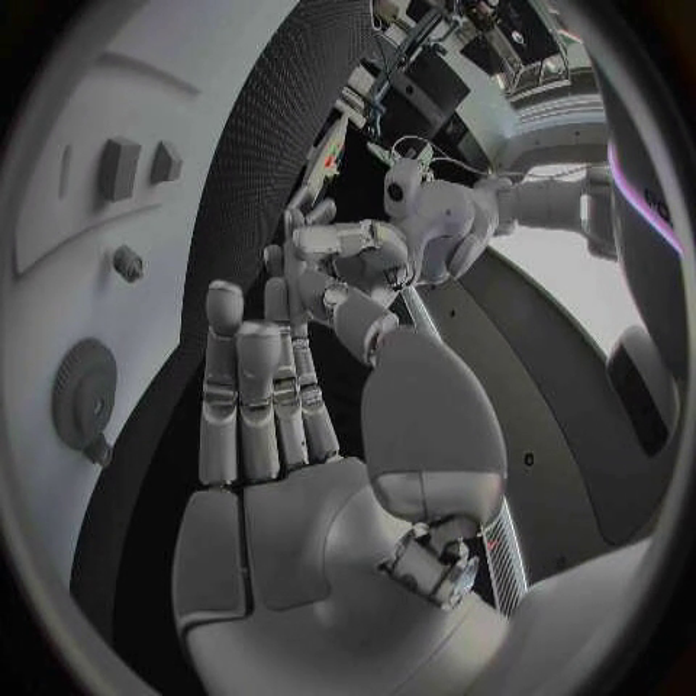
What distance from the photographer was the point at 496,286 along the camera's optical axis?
4.920 feet

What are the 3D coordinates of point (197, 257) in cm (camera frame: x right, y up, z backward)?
(-17.1, 8.4, -18.2)

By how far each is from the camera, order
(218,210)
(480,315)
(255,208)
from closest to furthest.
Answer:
(218,210) → (255,208) → (480,315)

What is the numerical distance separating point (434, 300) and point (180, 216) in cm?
247.4

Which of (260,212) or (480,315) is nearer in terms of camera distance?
(260,212)

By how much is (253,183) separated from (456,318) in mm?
2139

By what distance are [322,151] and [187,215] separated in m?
1.128

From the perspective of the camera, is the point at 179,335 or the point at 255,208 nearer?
the point at 179,335

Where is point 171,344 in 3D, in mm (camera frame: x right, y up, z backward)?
(-217, 2, -190)

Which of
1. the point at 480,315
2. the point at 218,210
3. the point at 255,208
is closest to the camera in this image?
the point at 218,210

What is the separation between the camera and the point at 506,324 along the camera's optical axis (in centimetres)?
135.8

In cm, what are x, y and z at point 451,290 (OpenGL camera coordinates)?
(122.0, 50.8, -198.6)

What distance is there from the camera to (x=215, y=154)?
12.0 centimetres

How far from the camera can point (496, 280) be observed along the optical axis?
1.504 metres

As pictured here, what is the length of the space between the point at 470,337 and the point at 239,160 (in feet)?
6.744

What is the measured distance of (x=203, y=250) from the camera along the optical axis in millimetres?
189

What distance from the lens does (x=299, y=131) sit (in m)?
0.272

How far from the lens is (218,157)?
12.7 centimetres

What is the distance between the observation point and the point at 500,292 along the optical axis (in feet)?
4.764

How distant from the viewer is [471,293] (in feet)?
5.721

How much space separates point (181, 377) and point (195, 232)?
21.1 centimetres

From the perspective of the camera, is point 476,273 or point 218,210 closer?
point 218,210

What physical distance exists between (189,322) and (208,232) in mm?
110
